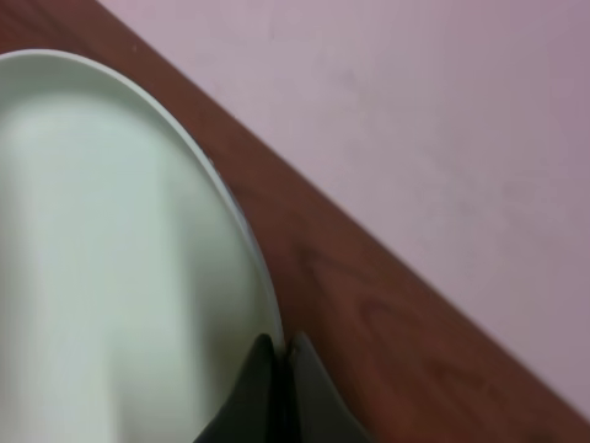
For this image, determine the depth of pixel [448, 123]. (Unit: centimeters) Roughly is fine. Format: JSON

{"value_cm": 42}

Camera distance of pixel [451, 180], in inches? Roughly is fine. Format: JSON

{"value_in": 17}

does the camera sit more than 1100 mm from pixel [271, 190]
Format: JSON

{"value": false}

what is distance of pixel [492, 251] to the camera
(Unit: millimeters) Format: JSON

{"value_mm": 465}

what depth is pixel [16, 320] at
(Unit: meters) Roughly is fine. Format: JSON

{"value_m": 0.15}

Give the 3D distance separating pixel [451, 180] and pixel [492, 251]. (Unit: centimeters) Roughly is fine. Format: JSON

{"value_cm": 10}

